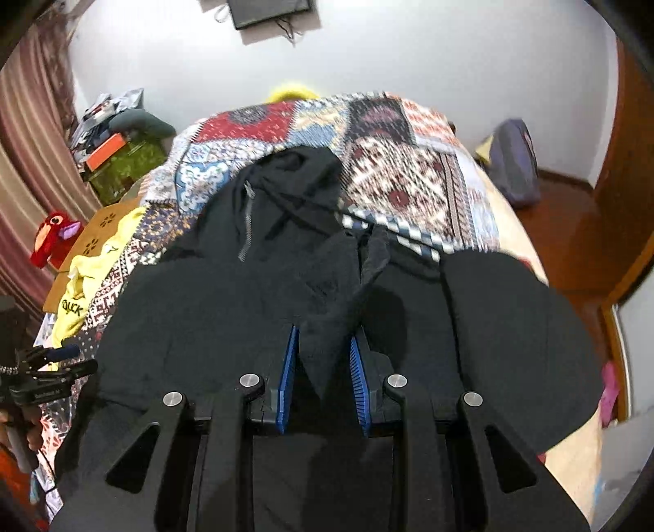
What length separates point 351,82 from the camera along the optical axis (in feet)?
3.37

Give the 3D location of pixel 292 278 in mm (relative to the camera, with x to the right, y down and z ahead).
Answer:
(-27, 9, 259)

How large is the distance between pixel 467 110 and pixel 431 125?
0.89 metres

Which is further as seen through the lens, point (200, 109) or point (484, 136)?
point (200, 109)

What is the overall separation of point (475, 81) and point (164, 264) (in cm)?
149.9

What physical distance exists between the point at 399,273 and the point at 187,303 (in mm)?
244

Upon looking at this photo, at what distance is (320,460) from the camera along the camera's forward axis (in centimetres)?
15.6

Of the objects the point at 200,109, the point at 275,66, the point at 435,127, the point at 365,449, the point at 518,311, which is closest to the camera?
the point at 365,449

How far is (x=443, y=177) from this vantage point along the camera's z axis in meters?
0.39

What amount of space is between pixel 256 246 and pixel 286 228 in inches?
1.60

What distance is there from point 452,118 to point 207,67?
1409 mm

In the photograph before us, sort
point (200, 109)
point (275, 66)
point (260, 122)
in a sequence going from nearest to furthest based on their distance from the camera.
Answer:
point (260, 122) < point (275, 66) < point (200, 109)

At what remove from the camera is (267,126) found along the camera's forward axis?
554mm

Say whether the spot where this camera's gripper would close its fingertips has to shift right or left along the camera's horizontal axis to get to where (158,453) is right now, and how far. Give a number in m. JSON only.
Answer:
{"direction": "left", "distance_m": 0.044}

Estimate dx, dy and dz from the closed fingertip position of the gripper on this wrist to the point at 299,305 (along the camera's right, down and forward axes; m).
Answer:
(-0.019, -0.003, 0.112)

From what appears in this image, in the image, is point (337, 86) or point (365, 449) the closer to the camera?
point (365, 449)

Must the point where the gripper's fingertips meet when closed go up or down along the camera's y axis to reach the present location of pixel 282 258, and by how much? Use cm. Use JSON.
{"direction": "up", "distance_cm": 4.9}

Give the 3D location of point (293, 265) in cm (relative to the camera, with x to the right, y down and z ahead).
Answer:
(-2.7, -0.5, 26.8)

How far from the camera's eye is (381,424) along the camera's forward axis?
0.07 m

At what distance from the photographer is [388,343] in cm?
21.5

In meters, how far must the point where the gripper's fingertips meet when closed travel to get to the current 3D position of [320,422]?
0.10

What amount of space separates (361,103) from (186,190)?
47.8cm

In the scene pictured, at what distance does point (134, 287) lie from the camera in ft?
1.03

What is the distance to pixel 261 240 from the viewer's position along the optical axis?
28.7cm

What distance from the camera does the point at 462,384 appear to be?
175 millimetres

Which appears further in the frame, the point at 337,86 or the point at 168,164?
the point at 337,86

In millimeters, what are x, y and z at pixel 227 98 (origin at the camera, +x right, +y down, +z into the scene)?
(-536, -1006, 1164)
